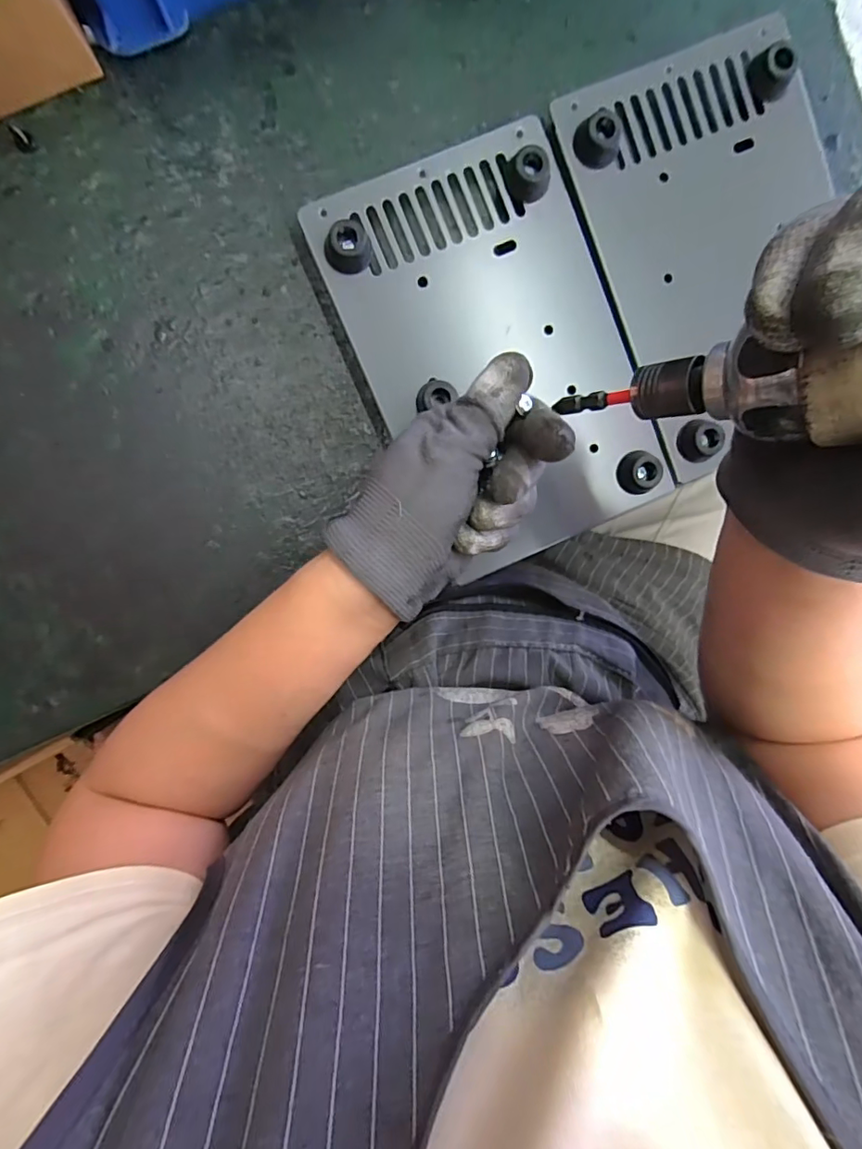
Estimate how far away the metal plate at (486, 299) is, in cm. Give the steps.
Opposite edges: (416, 162), (565, 539)
Real size ≈ 23.5 cm
Apparent size = √((565 - 416)² + (539 - 162)²) = 405 px
Focal length ≈ 530 px
Depth = focal length × real size / apparent size = 530 × 23.5 / 405 = 30.8 cm
